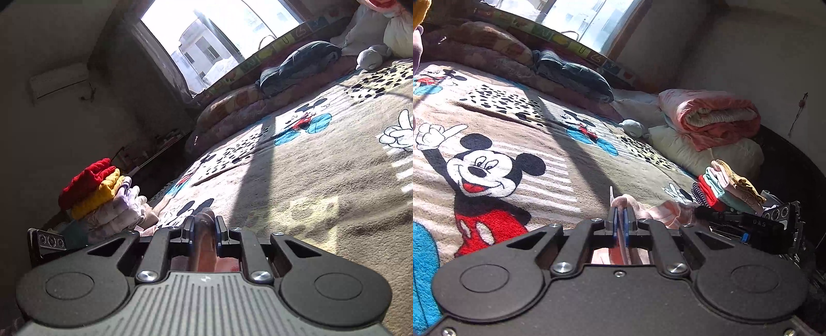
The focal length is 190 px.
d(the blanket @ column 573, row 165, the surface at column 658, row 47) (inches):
70.5
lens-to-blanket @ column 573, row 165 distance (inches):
14.9
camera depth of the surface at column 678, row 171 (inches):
34.4
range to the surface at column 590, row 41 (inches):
55.5
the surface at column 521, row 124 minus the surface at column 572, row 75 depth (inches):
-24.7
